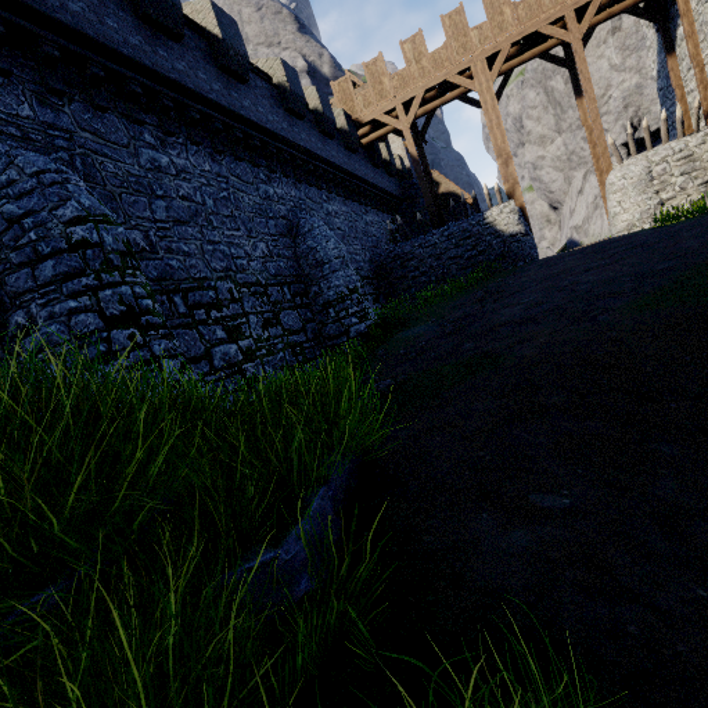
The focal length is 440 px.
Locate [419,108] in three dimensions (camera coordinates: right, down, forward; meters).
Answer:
(3.59, -13.43, 25.18)

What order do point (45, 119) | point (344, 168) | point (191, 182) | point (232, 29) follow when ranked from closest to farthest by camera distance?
point (45, 119) → point (191, 182) → point (232, 29) → point (344, 168)

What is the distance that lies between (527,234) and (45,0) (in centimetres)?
1879

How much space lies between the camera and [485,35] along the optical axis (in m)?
21.1

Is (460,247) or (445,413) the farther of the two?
(460,247)

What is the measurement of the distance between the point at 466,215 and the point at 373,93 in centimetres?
791

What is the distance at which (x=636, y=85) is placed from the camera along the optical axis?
41.3 meters

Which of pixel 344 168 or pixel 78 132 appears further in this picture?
pixel 344 168

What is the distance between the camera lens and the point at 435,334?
11.5 meters

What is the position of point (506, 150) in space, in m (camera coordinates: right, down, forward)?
(7.26, -9.64, 21.63)

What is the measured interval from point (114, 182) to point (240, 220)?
4.31 metres

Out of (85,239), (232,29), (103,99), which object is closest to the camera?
(85,239)

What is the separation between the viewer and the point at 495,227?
21.6m

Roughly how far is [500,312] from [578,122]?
48812mm

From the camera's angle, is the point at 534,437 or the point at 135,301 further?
the point at 135,301

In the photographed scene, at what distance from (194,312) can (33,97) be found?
4.91 meters

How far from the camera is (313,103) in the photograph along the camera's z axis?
800 inches

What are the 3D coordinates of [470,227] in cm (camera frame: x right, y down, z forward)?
(572, -615, 2211)

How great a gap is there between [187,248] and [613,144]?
18800mm

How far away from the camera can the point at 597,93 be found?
4453 cm

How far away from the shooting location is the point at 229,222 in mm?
13264

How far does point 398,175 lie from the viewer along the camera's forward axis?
106 feet

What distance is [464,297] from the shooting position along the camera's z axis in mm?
16178
